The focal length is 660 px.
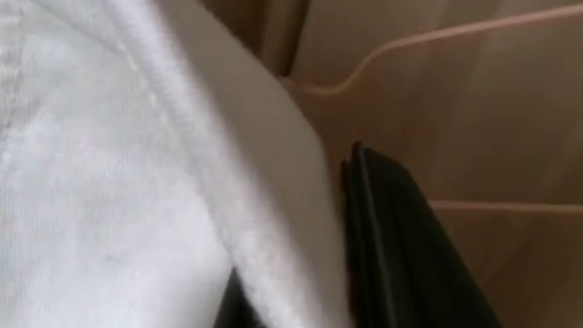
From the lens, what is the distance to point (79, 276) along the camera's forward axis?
6.39 inches

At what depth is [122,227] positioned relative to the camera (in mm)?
159

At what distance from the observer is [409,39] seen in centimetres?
63.1

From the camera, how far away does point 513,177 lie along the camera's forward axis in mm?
650

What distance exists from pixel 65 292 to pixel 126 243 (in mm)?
22

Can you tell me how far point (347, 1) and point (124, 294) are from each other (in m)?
0.553

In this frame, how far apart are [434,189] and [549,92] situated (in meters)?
0.171

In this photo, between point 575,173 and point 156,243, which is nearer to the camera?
point 156,243

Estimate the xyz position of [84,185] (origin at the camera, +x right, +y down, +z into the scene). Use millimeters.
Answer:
(-51, 5, 159)

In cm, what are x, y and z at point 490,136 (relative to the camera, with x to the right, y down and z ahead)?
(19.0, -2.6, 62.9)

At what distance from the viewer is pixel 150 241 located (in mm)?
157

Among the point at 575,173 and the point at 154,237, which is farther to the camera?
the point at 575,173

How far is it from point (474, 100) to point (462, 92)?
13 millimetres

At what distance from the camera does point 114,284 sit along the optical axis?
0.161 meters

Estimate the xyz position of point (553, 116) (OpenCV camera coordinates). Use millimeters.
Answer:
(234, -42, 588)

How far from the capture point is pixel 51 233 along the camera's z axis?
0.162 meters

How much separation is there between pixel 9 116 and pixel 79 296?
1.88 inches

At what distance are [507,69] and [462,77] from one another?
0.140ft

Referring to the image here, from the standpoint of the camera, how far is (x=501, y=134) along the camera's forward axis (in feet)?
2.051

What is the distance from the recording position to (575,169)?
1.940 feet
